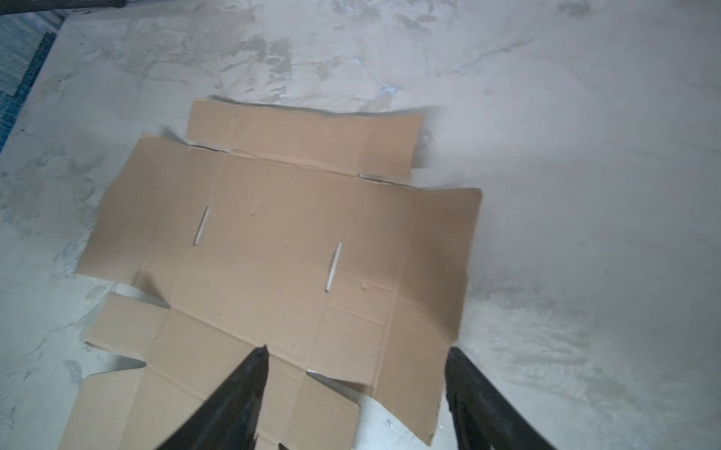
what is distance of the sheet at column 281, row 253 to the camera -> 226 mm
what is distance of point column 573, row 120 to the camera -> 189 mm
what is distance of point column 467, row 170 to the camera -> 201 mm
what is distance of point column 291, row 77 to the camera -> 271 mm
